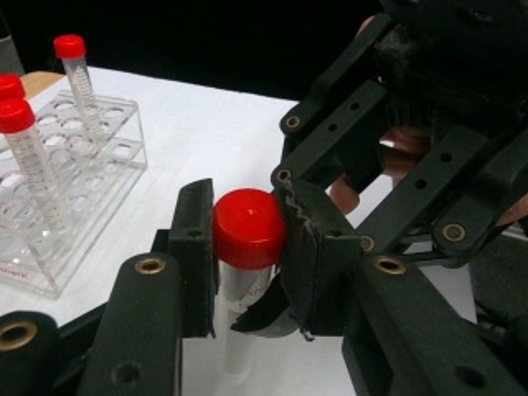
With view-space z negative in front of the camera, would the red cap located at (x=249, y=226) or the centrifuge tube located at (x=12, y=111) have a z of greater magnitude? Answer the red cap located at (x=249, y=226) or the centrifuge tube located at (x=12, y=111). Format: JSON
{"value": "the centrifuge tube"}
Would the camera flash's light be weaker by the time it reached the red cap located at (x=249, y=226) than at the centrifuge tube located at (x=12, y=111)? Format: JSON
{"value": "no"}
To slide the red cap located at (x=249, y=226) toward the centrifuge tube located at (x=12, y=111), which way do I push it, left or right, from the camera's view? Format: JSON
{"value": "left"}
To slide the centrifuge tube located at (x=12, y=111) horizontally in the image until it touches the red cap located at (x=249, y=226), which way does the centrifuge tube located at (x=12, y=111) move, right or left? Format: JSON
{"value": "right"}
